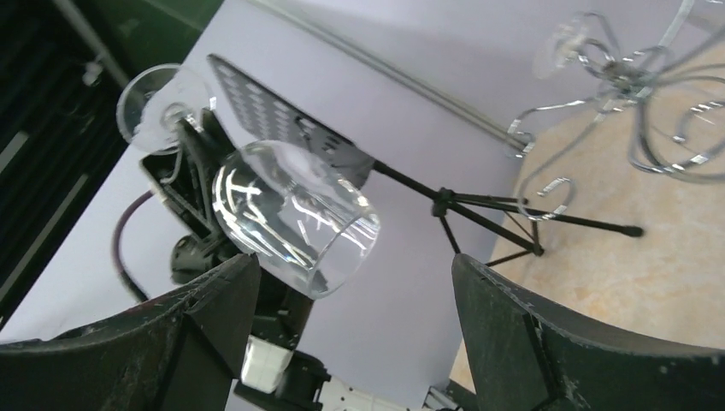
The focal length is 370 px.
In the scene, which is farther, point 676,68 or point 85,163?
point 85,163

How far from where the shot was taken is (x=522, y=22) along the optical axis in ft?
2.454

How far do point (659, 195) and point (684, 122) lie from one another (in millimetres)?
136

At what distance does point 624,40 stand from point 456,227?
549 mm

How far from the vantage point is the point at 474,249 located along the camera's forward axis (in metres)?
1.017

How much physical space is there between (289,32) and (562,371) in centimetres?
107.5

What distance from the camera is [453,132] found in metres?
1.070

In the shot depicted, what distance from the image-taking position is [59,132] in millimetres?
2134

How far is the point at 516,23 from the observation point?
2.483 feet

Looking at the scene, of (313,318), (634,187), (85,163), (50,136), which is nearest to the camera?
(634,187)

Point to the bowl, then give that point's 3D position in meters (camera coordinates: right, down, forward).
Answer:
(290,214), at (-0.035, 0.003, 0.180)

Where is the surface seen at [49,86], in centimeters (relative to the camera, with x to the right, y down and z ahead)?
(-164.8, -63.9, 191.9)

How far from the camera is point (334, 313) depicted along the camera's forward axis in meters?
0.908

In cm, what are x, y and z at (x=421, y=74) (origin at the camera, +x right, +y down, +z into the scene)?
(16.3, -36.7, 102.1)

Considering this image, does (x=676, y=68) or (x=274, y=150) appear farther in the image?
(x=676, y=68)

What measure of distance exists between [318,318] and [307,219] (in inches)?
30.27

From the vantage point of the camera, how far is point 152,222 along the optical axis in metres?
0.838

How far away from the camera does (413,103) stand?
3.449 ft
